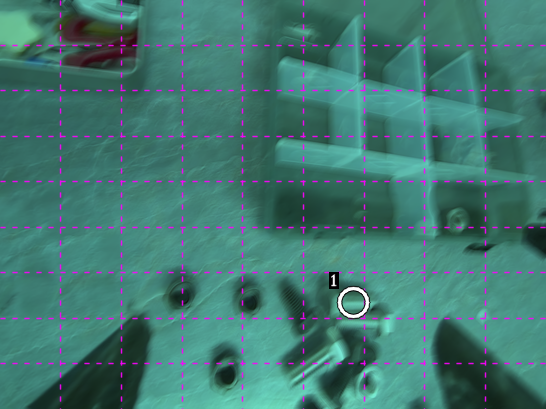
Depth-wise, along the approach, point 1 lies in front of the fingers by 11.2 cm.
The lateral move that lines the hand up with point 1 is 5.7 cm right.
